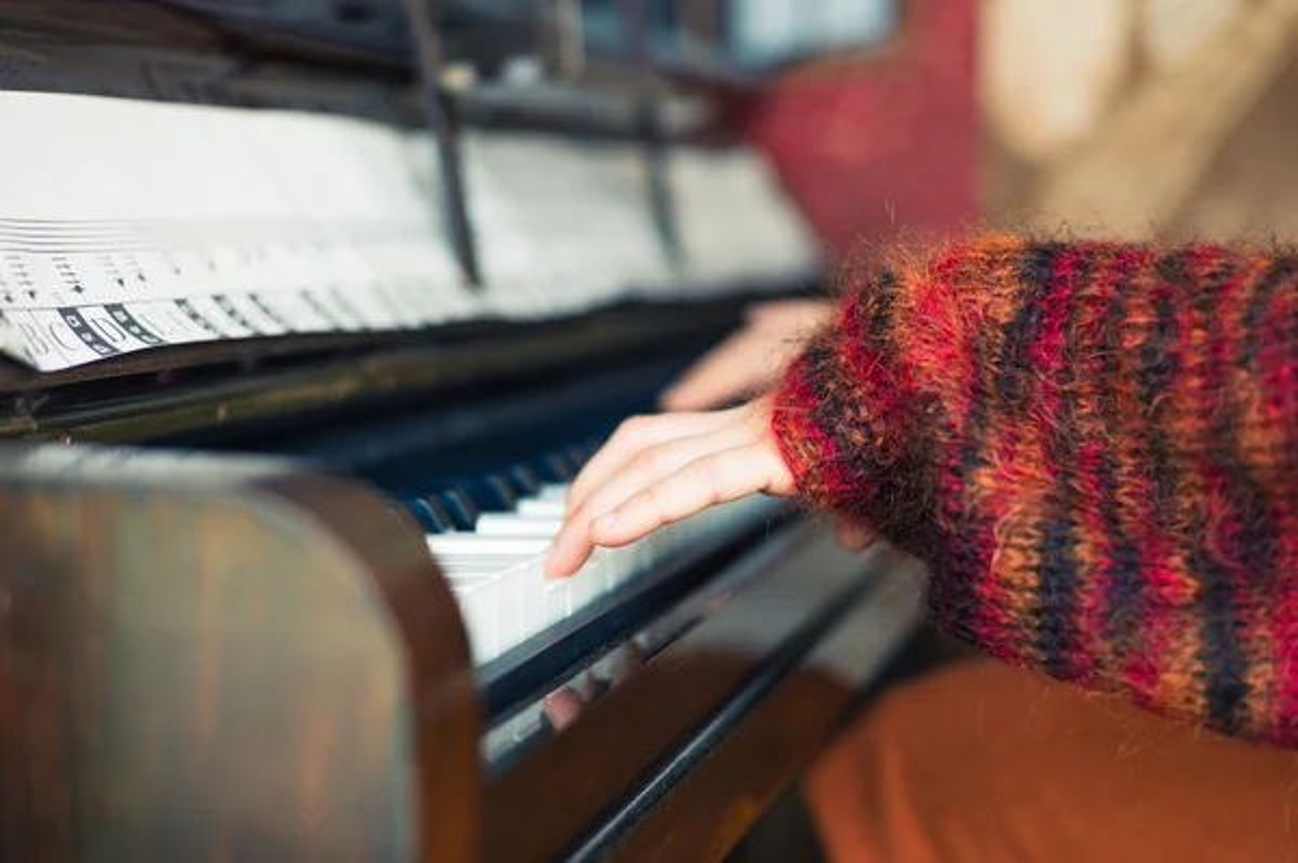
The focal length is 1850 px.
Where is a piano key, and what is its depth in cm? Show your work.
Position in the image: (485, 543)
Edge pixels: (429, 543), (548, 543)
Span in the image = 548 - 429 = 119 px
Physical span ≈ 7.5 cm
Depth = focal length * physical span / span in the image = 1850 * 7.5 / 119 = 116.6 cm
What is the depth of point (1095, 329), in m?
1.08
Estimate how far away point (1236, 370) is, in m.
1.03
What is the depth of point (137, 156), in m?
1.33
